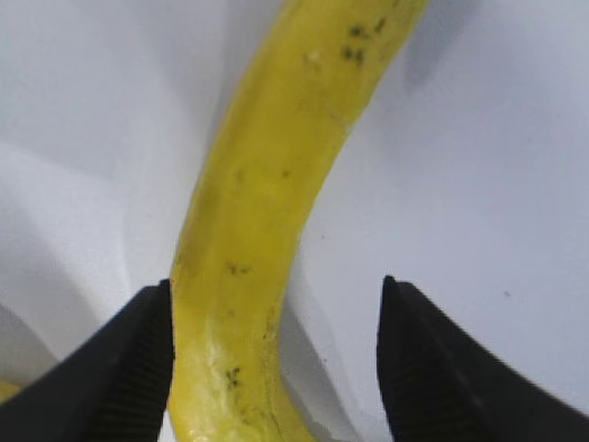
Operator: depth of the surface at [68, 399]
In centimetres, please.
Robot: Depth: 7.6 cm.
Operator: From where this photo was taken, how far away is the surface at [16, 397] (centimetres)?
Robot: The camera is 7.7 cm from the surface at [16, 397].
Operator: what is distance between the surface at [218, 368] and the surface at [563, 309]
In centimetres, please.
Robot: About 11.7 cm, straight-line.
